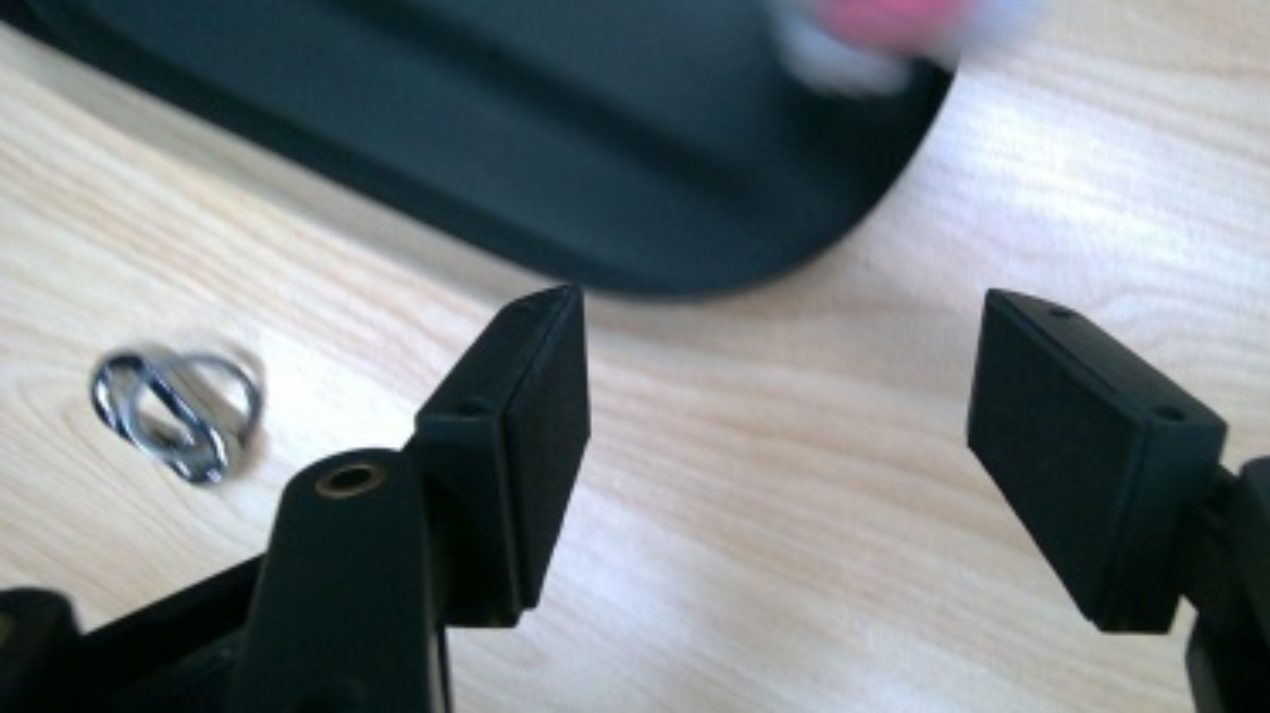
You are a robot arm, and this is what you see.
(1) how wide would u say the silver carabiner clip at x=198, y=443 is
(Unit: cm)
Solution: 2.9 cm
(2) How long is the silver carabiner clip at x=198, y=443? (Unit: cm)
Solution: 4.6 cm
